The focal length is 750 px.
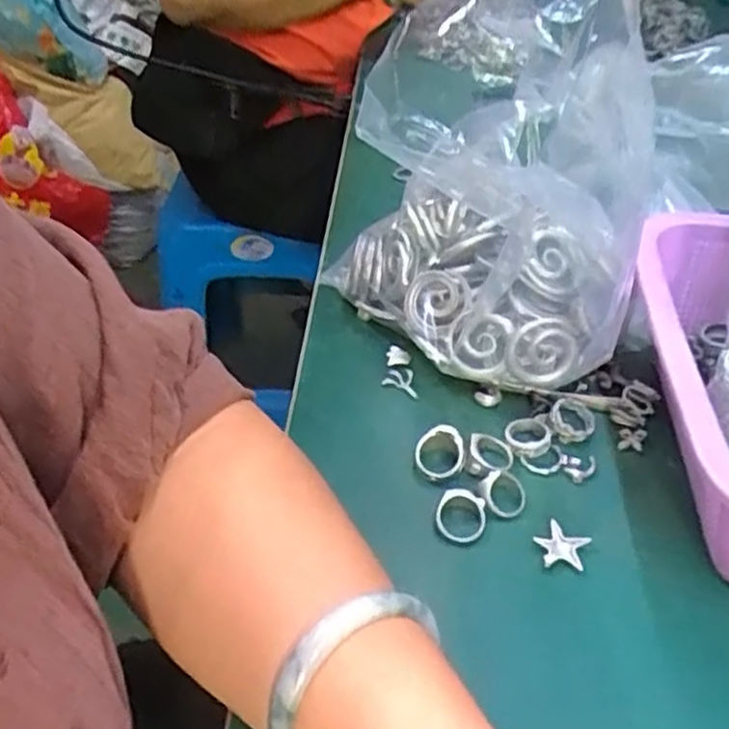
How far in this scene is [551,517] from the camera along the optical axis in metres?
0.350

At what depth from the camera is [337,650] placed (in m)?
0.236

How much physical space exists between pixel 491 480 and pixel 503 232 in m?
0.136

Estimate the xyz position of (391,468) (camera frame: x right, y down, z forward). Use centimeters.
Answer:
(1.4, 5.3, 38.0)

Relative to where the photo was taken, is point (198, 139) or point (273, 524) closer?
point (273, 524)

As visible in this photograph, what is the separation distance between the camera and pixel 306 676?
0.234 m

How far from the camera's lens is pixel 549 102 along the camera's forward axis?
38.1cm

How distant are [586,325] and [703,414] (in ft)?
0.350

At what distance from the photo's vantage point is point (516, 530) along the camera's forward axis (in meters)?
0.347

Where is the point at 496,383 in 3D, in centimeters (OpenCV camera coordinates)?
(7.1, 1.0, 40.6)

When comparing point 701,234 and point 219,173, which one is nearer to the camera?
point 701,234

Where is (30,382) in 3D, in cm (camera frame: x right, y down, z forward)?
(-10.6, 0.6, 23.7)

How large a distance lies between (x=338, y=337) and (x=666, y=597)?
0.227m

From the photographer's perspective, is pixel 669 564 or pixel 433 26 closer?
pixel 669 564

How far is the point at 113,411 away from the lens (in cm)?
25.9

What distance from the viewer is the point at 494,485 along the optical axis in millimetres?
365

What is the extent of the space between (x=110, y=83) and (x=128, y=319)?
57.83 inches

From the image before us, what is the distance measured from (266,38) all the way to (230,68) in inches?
2.57

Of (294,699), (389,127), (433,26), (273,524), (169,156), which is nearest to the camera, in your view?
(294,699)

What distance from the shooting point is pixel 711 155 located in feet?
1.745

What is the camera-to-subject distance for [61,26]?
4.710 feet

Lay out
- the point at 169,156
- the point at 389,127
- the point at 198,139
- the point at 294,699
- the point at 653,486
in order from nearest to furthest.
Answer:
the point at 294,699, the point at 389,127, the point at 653,486, the point at 198,139, the point at 169,156

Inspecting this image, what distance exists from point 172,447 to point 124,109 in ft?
4.832
